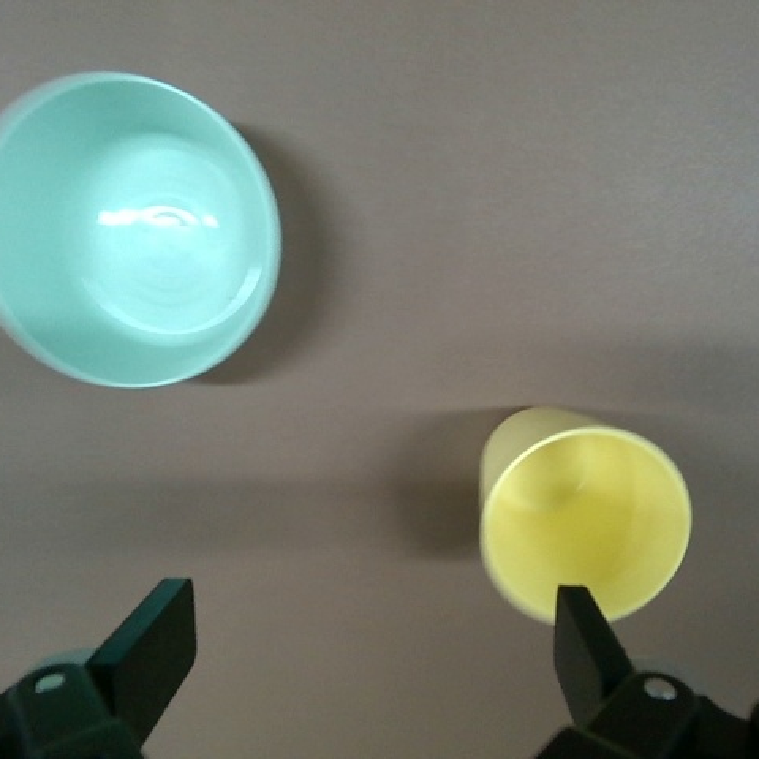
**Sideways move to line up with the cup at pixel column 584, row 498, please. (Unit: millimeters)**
Right 91 millimeters.

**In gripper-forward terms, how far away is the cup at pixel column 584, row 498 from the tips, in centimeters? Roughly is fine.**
Approximately 13 centimeters.

